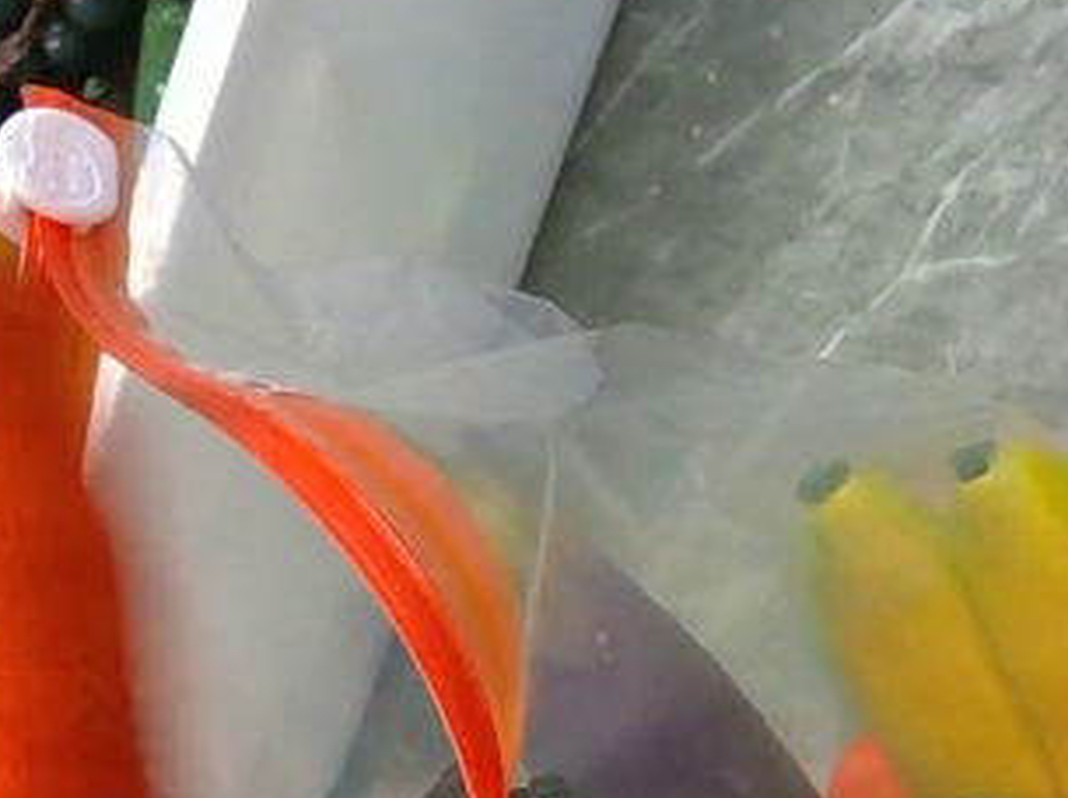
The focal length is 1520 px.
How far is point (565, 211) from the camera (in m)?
0.47
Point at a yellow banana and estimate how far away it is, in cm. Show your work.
Pixel: (933, 705)
Edge pixels: (849, 692), (983, 632)
Apparent size = sqrt((983 - 849)**2 + (692 - 632)**2) = 147 px
True size ~ 2.5 cm
Distance = focal length * true size / apparent size = 1520 * 2.5 / 147 = 25.9 cm
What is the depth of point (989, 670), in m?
0.25
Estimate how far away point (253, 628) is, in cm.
43.2
